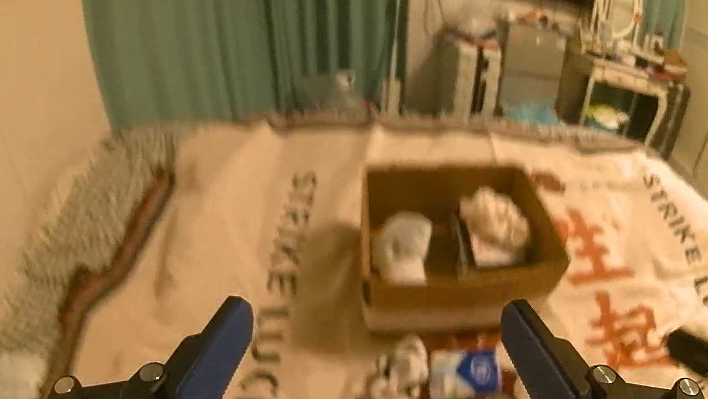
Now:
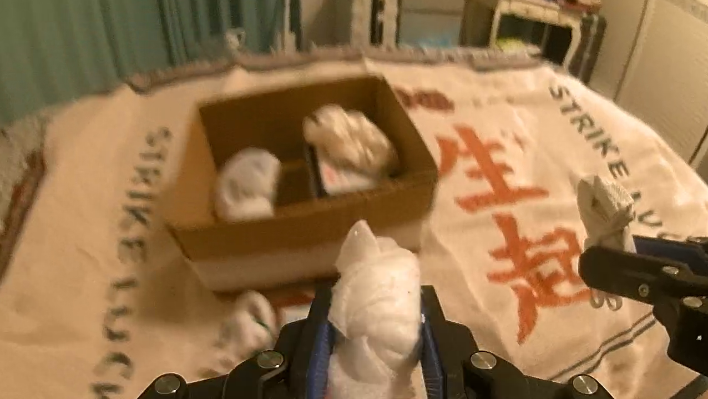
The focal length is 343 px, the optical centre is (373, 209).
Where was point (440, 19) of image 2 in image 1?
[539, 83]
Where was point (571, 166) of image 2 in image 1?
[655, 251]
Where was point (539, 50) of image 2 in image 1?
[627, 118]
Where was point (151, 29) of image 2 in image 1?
[260, 58]
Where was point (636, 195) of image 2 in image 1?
[704, 279]
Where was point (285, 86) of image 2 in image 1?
[444, 165]
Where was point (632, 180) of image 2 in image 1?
[702, 266]
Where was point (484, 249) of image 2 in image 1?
[585, 319]
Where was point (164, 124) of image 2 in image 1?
[309, 170]
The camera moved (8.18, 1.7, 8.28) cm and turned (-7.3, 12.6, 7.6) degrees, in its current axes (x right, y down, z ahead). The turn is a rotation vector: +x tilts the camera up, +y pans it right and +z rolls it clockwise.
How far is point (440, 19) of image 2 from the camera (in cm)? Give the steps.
Same point in image 1: (539, 83)
Lens distortion: too large to triangulate
Depth ≈ 173.5 cm
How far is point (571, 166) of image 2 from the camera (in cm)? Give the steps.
Same point in image 1: (655, 251)
Lens distortion: too large to triangulate
Depth ≈ 46.2 cm
